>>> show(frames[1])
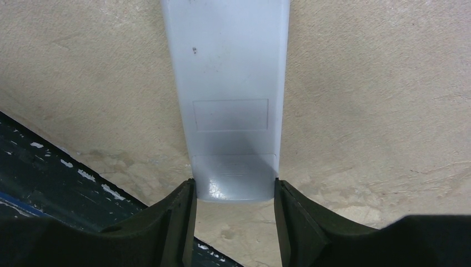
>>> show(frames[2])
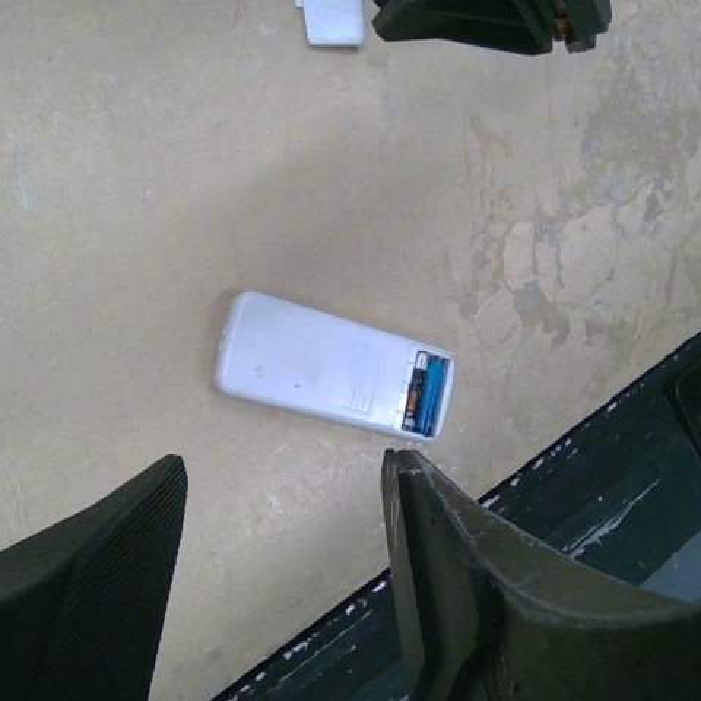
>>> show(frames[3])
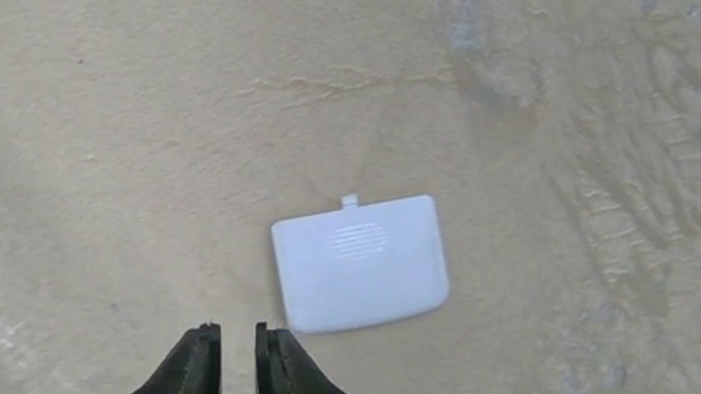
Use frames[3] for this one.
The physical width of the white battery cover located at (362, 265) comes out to 51 mm.
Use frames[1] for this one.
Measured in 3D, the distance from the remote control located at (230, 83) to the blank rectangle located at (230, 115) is 17 mm.
